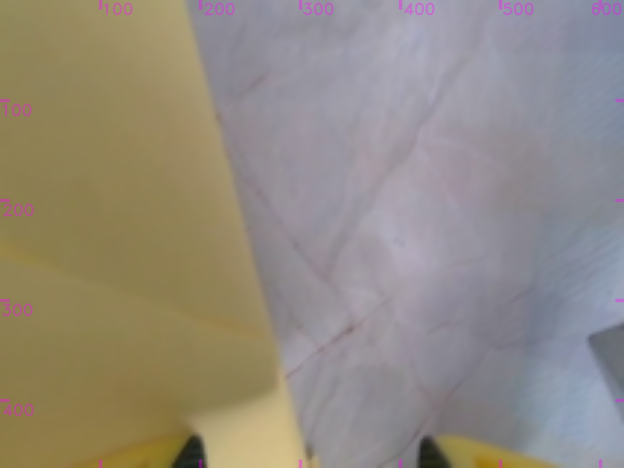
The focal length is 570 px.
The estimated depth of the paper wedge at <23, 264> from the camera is 6.8 centimeters.
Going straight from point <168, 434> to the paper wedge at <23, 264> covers 3.8 centimeters.
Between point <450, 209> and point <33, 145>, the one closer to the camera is point <33, 145>.
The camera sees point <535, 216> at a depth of 19.2 centimeters.
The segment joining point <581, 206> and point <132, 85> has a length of 20.3 centimeters.
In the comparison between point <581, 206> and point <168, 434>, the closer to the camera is point <168, 434>.
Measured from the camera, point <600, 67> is 21.2 centimeters away.
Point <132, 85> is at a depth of 7.4 centimeters.
